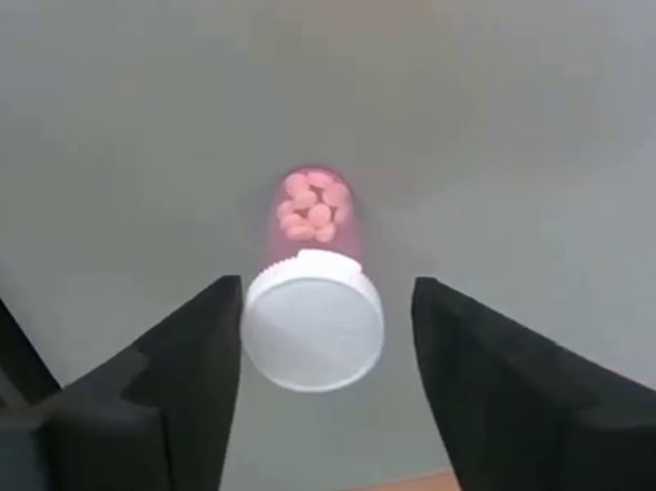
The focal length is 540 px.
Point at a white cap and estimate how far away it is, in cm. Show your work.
Location: (313, 322)
Edge pixels: (243, 320), (383, 320)
Size in the image = 383 - 243 = 140 px
Real size ≈ 2.3 cm
Distance from the camera = focal length · real size / size in the image = 540 · 2.3 / 140 = 8.9 cm
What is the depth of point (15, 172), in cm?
15.0
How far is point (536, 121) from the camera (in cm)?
13.1
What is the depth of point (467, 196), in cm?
14.1
